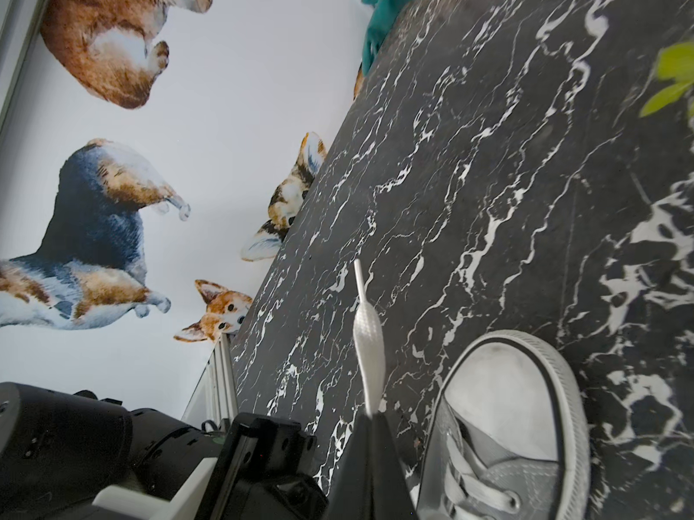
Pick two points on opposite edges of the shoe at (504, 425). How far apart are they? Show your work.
Actual span ~ 9.0 cm
Edge pixels: (430, 425), (586, 425)
Span in the image = 586 - 430 = 156 px
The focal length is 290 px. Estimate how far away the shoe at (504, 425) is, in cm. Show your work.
Depth = focal length * actual span / span in the image = 290 * 9.0 / 156 = 16.7 cm
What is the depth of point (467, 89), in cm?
32.9
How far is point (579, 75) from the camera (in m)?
0.236
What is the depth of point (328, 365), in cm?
35.7
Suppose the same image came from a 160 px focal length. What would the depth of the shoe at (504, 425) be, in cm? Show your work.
Depth = focal length * actual span / span in the image = 160 * 9.0 / 156 = 9.2 cm
